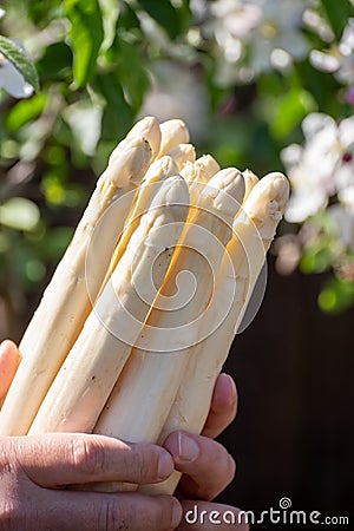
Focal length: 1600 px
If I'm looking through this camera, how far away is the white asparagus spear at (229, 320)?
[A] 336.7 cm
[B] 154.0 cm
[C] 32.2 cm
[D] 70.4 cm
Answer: [D] 70.4 cm
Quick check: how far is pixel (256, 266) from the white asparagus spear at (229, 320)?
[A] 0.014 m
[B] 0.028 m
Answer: [B] 0.028 m
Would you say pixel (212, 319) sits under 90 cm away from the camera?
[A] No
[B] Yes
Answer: [B] Yes
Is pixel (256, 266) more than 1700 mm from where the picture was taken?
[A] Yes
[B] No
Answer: [B] No
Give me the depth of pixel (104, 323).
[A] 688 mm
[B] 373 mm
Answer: [A] 688 mm
